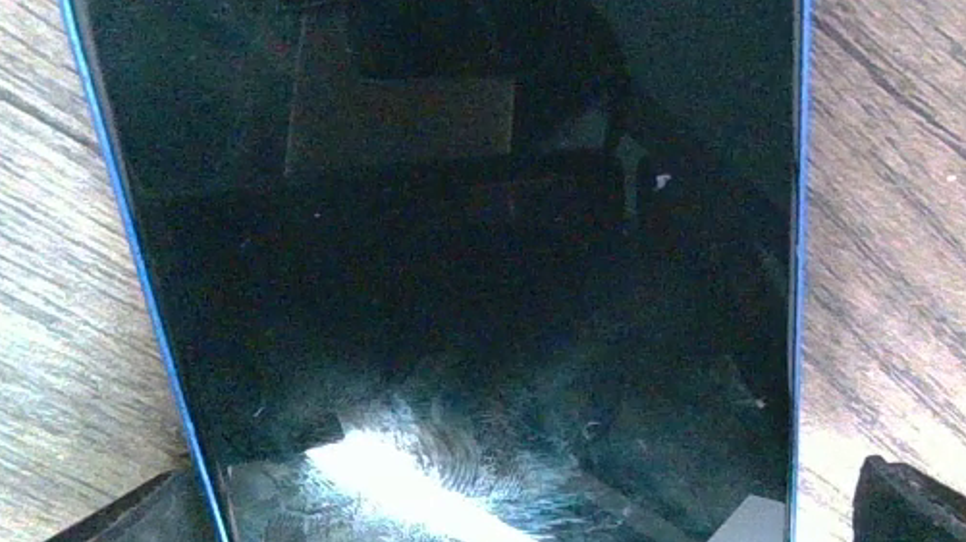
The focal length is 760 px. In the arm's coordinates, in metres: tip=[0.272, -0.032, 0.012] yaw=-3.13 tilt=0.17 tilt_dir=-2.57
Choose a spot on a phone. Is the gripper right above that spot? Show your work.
Phone: pixel (448, 95)
Going straight down, the gripper lands at: (532, 499)
Error right in the image ≈ -0.008 m
Error up in the image ≈ 0.052 m
Image right, in the arm's axes = (cos(yaw), sin(yaw)) = (cos(-3.13), sin(-3.13)) = (-1.000, -0.012)
Image up, in the arm's axes = (-sin(yaw), cos(yaw)) = (0.012, -1.000)
Move = error right · image right + error up · image up = -0.008 · (-1.000, -0.012) + 0.052 · (0.012, -1.000) = (0.009, -0.052) m
Target = tip + move = (0.272, -0.032) + (0.009, -0.052) = (0.281, -0.084) m
Distance to move = √(0.009² + (-0.052)²) = 0.053 m
Lined up (within 0.02 m)? 0.053 ≥ 0.02, so no
